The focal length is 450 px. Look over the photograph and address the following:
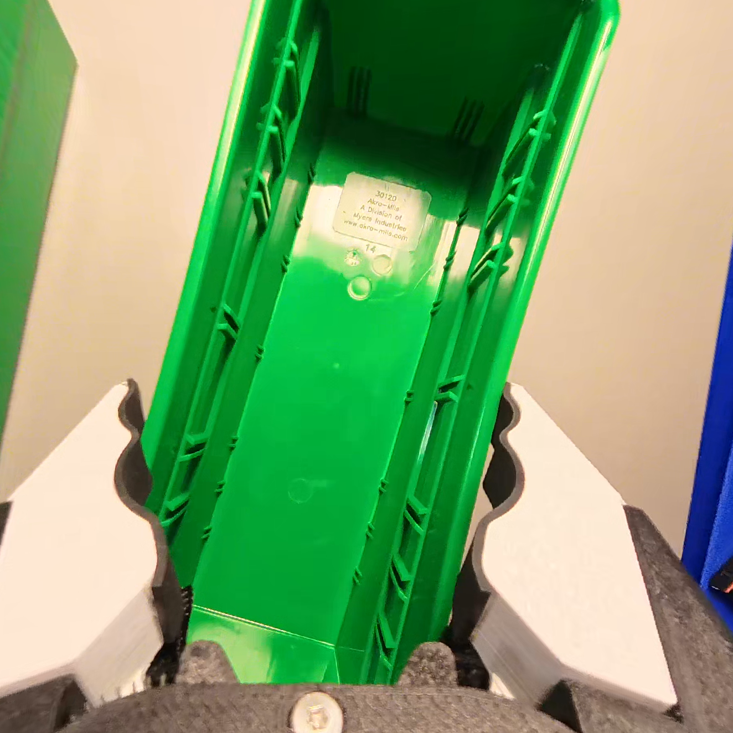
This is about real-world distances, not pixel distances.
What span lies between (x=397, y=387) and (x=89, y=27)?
253 mm

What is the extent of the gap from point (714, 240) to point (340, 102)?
23.1 cm

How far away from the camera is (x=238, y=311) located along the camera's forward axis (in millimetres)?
162

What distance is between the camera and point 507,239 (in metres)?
0.148

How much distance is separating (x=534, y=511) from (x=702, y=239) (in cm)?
28.0

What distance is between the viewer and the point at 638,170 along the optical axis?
0.952 ft

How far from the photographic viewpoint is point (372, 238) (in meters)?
0.216

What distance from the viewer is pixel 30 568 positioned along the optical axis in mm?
62

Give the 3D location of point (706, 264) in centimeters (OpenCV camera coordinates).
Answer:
(19.4, -5.6, 29.2)

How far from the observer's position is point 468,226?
204mm

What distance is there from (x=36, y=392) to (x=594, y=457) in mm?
314

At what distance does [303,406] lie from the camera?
8.00 inches

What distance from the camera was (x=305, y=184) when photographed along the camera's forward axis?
8.18 inches

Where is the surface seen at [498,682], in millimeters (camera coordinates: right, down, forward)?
(20, 49, 67)

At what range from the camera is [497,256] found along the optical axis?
0.498 ft

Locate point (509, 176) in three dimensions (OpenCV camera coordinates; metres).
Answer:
(0.049, -0.066, 0.175)
